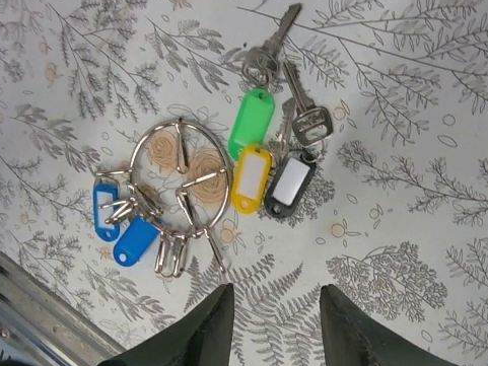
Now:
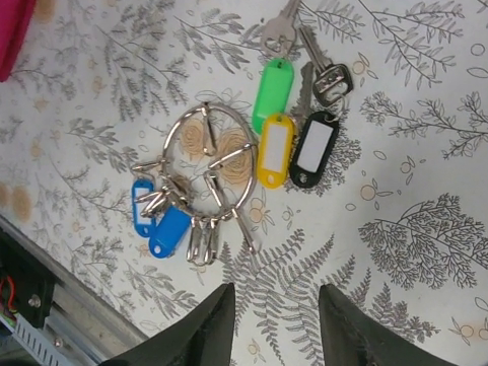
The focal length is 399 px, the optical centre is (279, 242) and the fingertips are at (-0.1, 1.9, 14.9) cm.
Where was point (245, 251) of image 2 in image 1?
[215, 267]
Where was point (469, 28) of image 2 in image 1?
[444, 99]
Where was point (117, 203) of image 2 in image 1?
[74, 202]
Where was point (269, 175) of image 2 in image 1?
[243, 201]
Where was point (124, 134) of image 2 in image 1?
[84, 132]
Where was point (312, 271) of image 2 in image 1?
[280, 293]
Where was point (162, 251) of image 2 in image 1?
[128, 260]
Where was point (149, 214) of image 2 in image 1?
[114, 221]
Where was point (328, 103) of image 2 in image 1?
[306, 142]
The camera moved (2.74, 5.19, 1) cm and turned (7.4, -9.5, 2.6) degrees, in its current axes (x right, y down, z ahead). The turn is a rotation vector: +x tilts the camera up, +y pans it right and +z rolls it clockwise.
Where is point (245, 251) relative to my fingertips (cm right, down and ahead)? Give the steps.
Match in image 1: (215, 267)
Lens distortion: small
Without the rotation = (215, 267) rotated by (-7.4, 9.5, -2.6) degrees = (284, 320)
Shift in y = 320 − 251 = 69 px
Pixels from centre = 320 − 242 = 78 px
Depth = (focal length × move down − pixels from centre × move ahead) ÷ shift = (399 × 5.19 − 78 × 1) ÷ 69 = (2070.81 − 78) ÷ 69 = 1992.81 ÷ 69 = 28.9 cm
Right of the camera = (x − centre x) × depth ÷ focal length = (245 − 279) × 28.9 ÷ 399 = -2.5 cm
Down from the camera = (y − centre y) × depth ÷ focal length = (251 − 242) × 28.9 ÷ 399 = 0.7 cm
From the fingertips = (right, down, depth) − fingertips = (-2.5, 0.7, 28.9) − (-0.1, 1.9, 14.9) = (-2.4, -1.2, 14.0) cm
If I closed now, would that point be between the fingertips? no
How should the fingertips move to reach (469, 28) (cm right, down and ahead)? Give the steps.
Match in image 1: (444, 99)
Lens distortion: small
Without the rotation = (444, 99) rotated by (-7.4, 9.5, -2.6) degrees = (513, 136)
Shift in y = 136 − 28 = 108 px
Pixels from centre = 136 − 242 = -106 px
Depth = (focal length × move down − pixels from centre × move ahead) ÷ shift = (399 × 5.19 − (-106) × 1) ÷ 108 = (2070.81 − (-106)) ÷ 108 = 2176.81 ÷ 108 = 20.2 cm
Right of the camera ≈ 9.8 cm
Down from the camera ≈ -11.0 cm
From the fingertips = (right, down, depth) − fingertips = (9.8, -11.0, 20.2) − (-0.1, 1.9, 14.9) = (9.9, -12.9, 5.3) cm
If I closed now, would that point be between the fingertips? no
